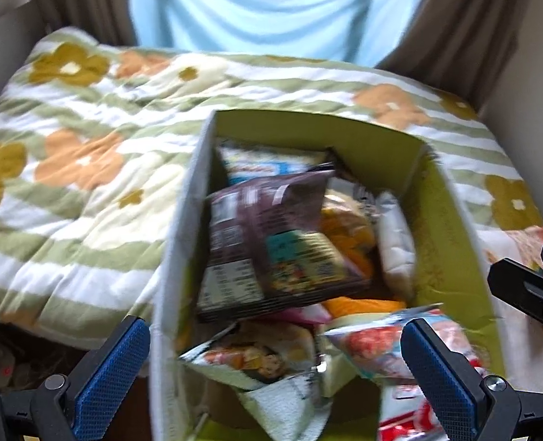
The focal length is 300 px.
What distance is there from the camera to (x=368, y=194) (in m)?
0.323

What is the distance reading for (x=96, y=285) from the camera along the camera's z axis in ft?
1.536

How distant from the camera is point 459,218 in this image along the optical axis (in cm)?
25.2

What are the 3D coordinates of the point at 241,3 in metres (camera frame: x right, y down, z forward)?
(-0.134, -0.946, 1.044)

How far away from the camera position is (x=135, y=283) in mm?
479

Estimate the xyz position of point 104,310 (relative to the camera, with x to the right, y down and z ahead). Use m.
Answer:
(-0.296, 0.154, 0.450)

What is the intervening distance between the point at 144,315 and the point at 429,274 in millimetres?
434

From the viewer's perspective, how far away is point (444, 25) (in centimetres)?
98.1

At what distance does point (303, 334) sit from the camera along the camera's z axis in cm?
22.6

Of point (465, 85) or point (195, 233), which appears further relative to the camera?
point (465, 85)

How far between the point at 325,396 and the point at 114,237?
49.6cm

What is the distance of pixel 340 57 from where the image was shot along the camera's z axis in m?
1.238

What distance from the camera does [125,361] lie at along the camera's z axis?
0.085 metres

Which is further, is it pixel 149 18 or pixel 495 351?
pixel 149 18

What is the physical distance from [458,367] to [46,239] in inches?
27.75

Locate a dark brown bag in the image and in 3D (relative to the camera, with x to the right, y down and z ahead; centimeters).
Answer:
[247, 239], at (-1.6, 1.2, 19.8)

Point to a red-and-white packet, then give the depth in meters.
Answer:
(402, 428), 0.138 meters

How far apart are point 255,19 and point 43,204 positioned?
110.7cm

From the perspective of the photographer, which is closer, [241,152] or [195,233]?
[195,233]
